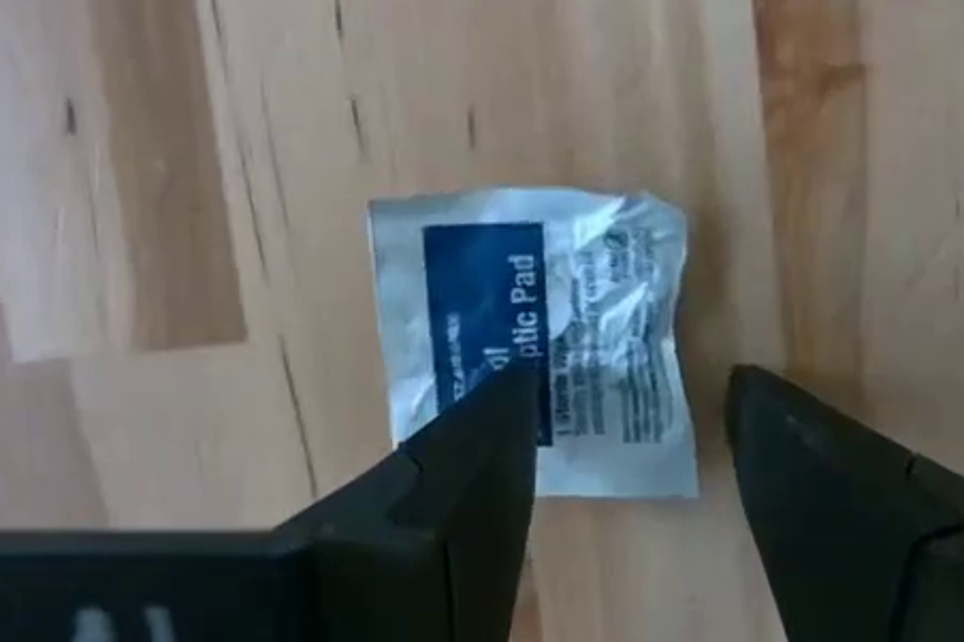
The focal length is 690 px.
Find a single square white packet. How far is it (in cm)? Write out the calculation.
Position in the image: (536, 338)
Edges: (383, 351), (673, 339)
Size in pixels = √((673 − 383)² + (351 − 339)²) = 290 px
Actual size ≈ 4.5 cm
Distance = focal length × actual size / size in pixels = 690 × 4.5 / 290 = 10.7 cm
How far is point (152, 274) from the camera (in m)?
0.113
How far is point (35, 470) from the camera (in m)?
0.119
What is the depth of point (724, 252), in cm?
10.4
